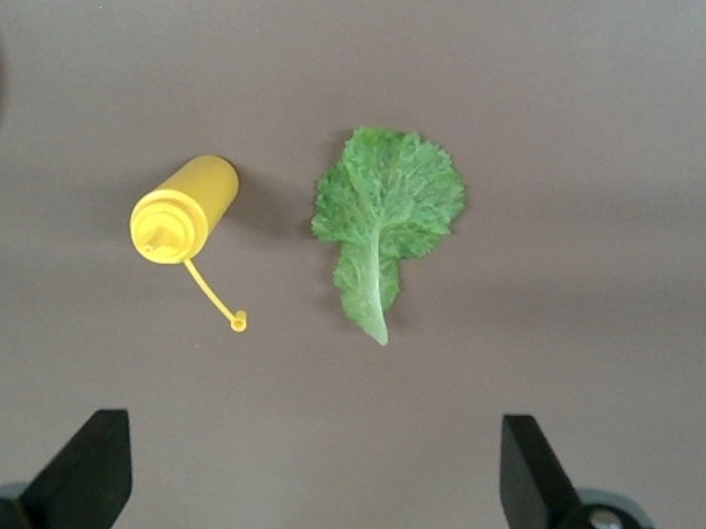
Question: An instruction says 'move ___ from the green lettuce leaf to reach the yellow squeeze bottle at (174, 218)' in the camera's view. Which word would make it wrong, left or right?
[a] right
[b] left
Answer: a

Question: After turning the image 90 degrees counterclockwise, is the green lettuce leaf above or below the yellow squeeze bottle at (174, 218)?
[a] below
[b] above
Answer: b

